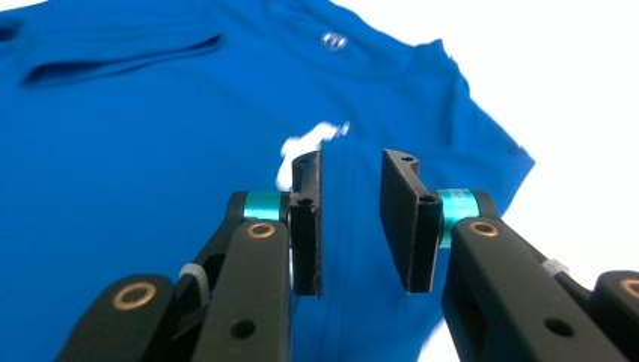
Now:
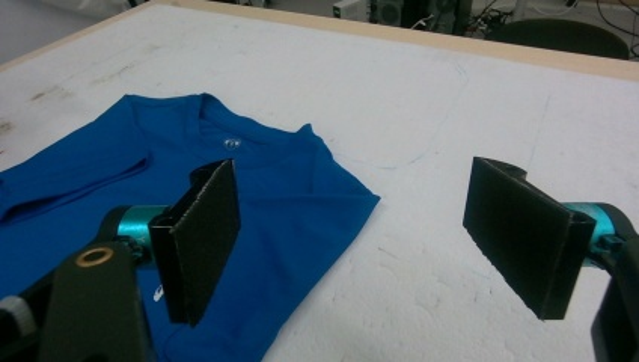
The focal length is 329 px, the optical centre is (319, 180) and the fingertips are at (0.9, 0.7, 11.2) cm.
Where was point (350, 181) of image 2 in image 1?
[497, 133]
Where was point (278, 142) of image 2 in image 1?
[395, 55]
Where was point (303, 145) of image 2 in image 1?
[433, 68]
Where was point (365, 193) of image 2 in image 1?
[517, 154]
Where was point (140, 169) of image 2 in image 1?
[210, 49]
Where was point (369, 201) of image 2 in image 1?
[522, 166]
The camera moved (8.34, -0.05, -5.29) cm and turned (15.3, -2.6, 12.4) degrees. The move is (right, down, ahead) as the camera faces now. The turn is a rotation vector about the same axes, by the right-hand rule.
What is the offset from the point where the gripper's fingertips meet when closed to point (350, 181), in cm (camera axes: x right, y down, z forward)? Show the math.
In image 1: (497, 133)
Lens distortion: small
Corrected for the turn = (497, 133) rotated by (-15.3, 2.6, -12.4) degrees = (508, 181)
Disparity in x = 508 − 350 = 158 px
Pixels from centre = 508 − 319 = 189 px
Depth = (focal length × move right − pixels from centre × move ahead) ÷ disparity = (329 × 8.34 − 189 × (-5.29)) ÷ 158 = (2743.86 − (-999.81)) ÷ 158 = 3743.67 ÷ 158 = 23.7 cm
Right of the camera = (x − centre x) × depth ÷ focal length = (350 − 319) × 23.7 ÷ 329 = 2.2 cm
Down from the camera = (y − centre y) × depth ÷ focal length = (181 − 180) × 23.7 ÷ 329 = 0.1 cm
Offset = (right, down, depth) − fingertips = (2.2, 0.1, 23.7) − (0.9, 0.7, 11.2) = (1.3, -0.6, 12.5) cm
Between the fingers? no
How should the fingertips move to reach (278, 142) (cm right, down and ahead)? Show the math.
In image 1: (395, 55)
Lens distortion: small
Corrected for the turn = (395, 55) rotated by (-15.3, 2.6, -12.4) degrees = (387, 133)
Disparity in x = 387 − 278 = 109 px
Pixels from centre = 387 − 319 = 68 px
Depth = (focal length × move right − pixels from centre × move ahead) ÷ disparity = (329 × 8.34 − 68 × (-5.29)) ÷ 109 = (2743.86 − (-359.72)) ÷ 109 = 3103.58 ÷ 109 = 28.5 cm
Right of the camera = (x − centre x) × depth ÷ focal length = (278 − 319) × 28.5 ÷ 329 = -3.6 cm
Down from the camera = (y − centre y) × depth ÷ focal length = (142 − 180) × 28.5 ÷ 329 = -3.3 cm
Offset = (right, down, depth) − fingertips = (-3.6, -3.3, 28.5) − (0.9, 0.7, 11.2) = (-4.5, -4.0, 17.3) cm
Between the fingers? no
